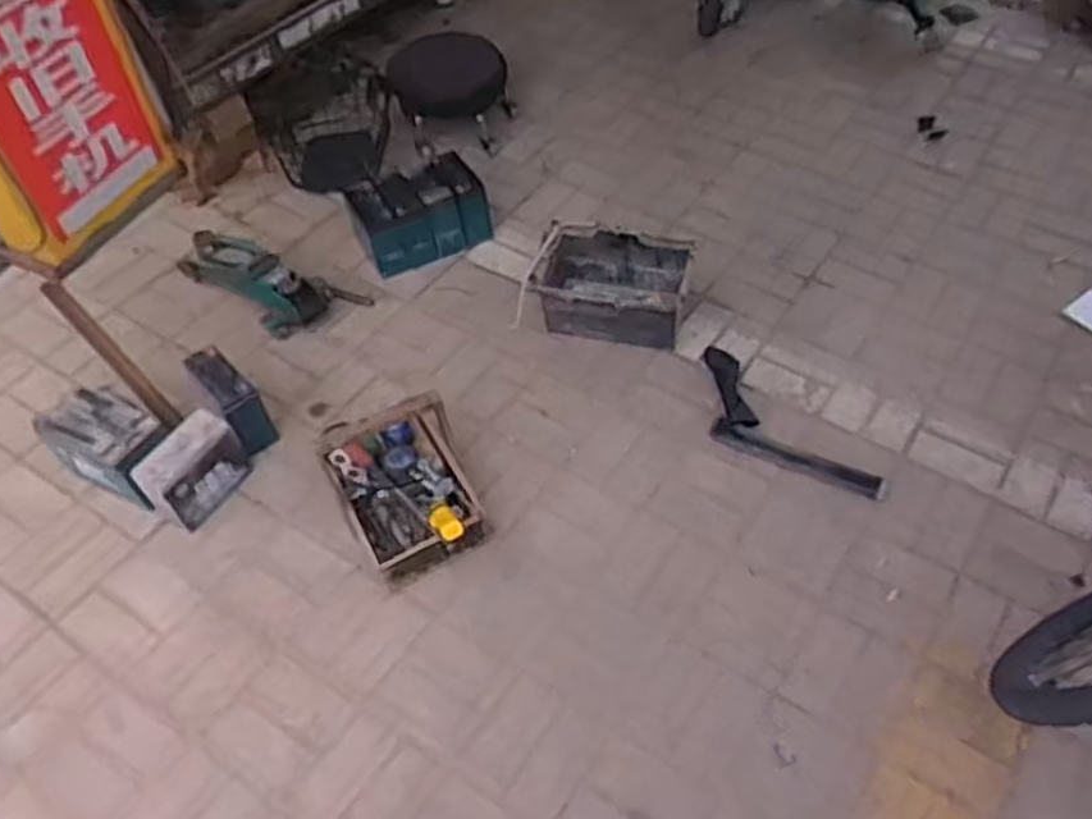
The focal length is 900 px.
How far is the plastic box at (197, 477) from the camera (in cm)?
171.5
